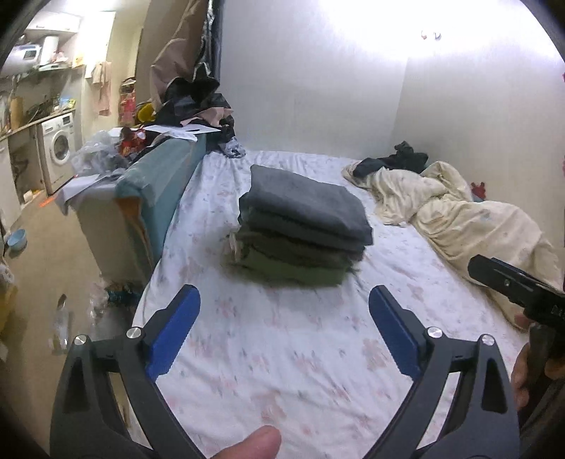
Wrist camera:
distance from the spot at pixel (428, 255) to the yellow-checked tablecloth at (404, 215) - not visible
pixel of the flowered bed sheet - (283, 353)
